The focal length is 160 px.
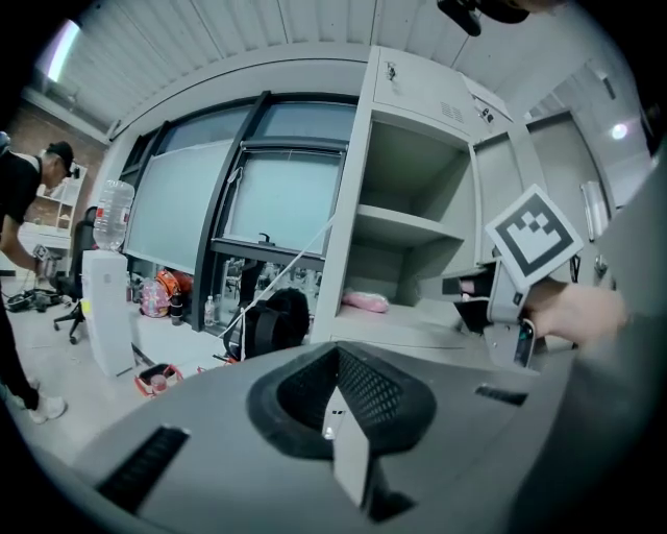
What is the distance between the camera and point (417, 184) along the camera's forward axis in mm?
508

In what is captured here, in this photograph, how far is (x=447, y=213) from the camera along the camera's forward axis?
36.8cm

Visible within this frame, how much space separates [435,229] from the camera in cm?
29.3

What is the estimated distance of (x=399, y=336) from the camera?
23.4 cm

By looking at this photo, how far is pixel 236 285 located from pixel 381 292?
107.7cm

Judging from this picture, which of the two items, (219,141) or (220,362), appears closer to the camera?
(220,362)

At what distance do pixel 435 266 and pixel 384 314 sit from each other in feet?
0.723

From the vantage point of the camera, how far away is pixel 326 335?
23.5 centimetres

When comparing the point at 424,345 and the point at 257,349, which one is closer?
the point at 424,345

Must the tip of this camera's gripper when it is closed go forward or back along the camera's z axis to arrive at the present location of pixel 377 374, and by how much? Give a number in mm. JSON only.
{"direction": "back", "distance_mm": 41}

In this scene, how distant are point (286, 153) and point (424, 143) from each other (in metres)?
1.085

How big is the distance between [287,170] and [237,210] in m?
0.476

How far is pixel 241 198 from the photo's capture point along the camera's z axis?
1.035m

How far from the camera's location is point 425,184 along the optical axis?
49.3cm

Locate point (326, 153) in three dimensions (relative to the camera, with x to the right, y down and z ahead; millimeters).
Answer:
(-56, -800, 982)

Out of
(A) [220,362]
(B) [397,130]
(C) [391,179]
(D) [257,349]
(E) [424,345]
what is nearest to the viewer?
(E) [424,345]

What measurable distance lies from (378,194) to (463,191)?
1.275ft

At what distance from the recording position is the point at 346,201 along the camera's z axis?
24.0cm

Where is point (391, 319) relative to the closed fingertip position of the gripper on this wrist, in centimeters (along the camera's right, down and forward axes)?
(10.1, 5.1, 17.5)

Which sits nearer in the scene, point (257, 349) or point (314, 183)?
point (257, 349)

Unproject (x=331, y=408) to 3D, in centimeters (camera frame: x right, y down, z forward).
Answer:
(-0.5, 26.1, 22.9)

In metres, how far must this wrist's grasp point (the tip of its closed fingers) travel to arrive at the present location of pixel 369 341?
0.149

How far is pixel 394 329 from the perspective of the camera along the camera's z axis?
23.5cm

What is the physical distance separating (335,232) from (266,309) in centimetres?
64.1

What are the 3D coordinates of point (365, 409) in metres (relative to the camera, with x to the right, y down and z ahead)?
(0.018, 0.085, 0.073)

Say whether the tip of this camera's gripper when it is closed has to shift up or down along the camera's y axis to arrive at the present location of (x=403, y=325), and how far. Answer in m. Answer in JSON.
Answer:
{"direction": "down", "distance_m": 0.050}

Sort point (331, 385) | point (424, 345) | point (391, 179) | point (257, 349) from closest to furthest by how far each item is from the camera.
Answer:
point (331, 385), point (424, 345), point (391, 179), point (257, 349)
